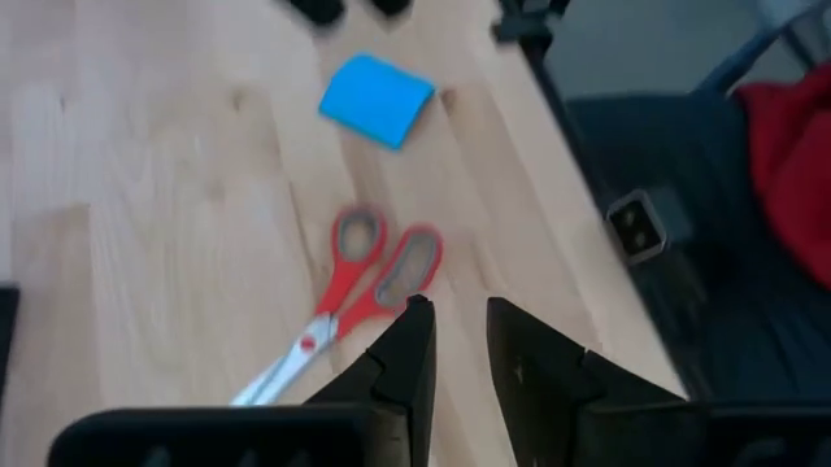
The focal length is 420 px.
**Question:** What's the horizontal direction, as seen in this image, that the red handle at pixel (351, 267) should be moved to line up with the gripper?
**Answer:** right

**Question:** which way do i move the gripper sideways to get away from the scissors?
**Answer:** right

